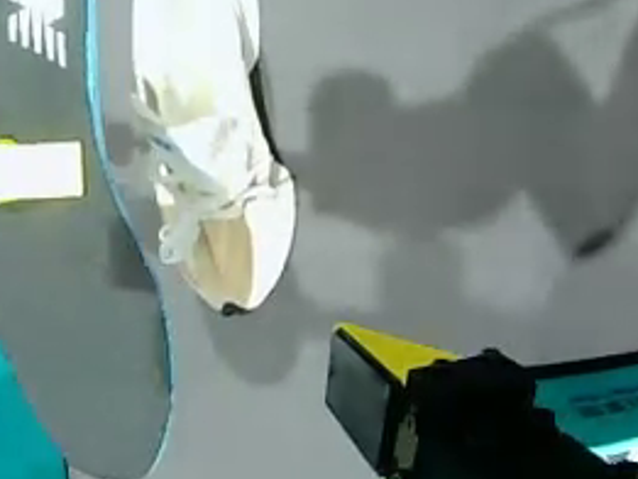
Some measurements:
How far from the camera would you say point (94, 142) is (inches)?

7.2 inches

How far back from the lens is the insole near (72, 340) (inches)?

7.8 inches

what's the real distance the insole near (72, 340) to point (602, 113)
Measure in inches.

17.5 inches

Which would the camera see as farther away: point (602, 113) or point (3, 96)?

Point (602, 113)

How far does the camera sit from point (277, 248) (inches)?

16.1 inches

Length of the straight line joining point (531, 238) and point (277, 248) (inches)?

8.8 inches

What's the distance to point (531, 238) from the camera position (inches)?

16.9 inches

How far off is point (397, 98) from whoever took this picture (inches)?

16.7 inches

